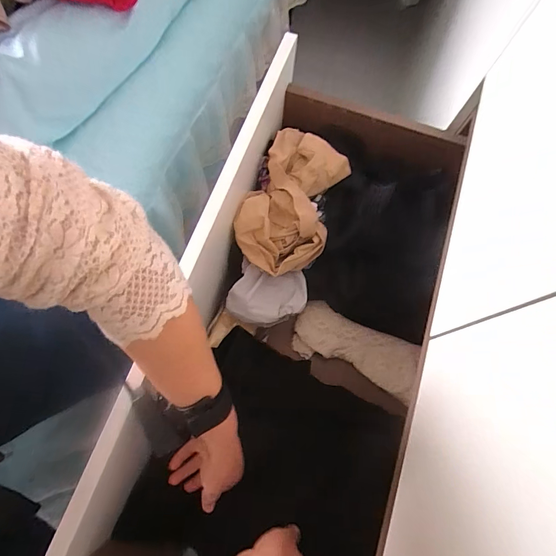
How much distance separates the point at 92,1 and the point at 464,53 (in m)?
1.50

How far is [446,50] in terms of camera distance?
153.0cm

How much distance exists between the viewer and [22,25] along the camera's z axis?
0.52 meters

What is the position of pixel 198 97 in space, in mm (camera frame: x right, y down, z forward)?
(-158, -354, 718)

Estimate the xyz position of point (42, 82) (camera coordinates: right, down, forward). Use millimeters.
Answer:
(-329, -272, 502)

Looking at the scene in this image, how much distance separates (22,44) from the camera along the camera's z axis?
1.649 ft

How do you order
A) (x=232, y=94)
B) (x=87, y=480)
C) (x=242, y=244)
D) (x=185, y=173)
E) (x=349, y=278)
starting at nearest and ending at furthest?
1. (x=87, y=480)
2. (x=242, y=244)
3. (x=349, y=278)
4. (x=185, y=173)
5. (x=232, y=94)

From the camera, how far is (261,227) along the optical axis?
539mm

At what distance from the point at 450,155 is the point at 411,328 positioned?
0.950 feet

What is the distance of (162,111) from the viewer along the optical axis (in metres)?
0.65

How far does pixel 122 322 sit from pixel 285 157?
1.301 ft

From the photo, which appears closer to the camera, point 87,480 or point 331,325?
point 87,480

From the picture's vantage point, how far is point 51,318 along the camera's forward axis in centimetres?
44.7

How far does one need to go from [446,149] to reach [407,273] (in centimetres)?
20.7

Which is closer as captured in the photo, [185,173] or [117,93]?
[117,93]

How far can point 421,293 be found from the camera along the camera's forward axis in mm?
599

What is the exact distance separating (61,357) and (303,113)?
530mm

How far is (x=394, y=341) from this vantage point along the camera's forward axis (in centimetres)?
64.1

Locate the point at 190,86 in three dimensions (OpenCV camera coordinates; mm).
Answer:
(-168, -363, 698)

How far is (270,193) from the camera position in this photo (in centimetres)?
57.7

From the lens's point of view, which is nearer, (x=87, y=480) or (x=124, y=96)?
(x=87, y=480)

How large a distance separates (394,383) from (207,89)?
678 millimetres

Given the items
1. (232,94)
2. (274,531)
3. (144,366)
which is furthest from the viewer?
(232,94)
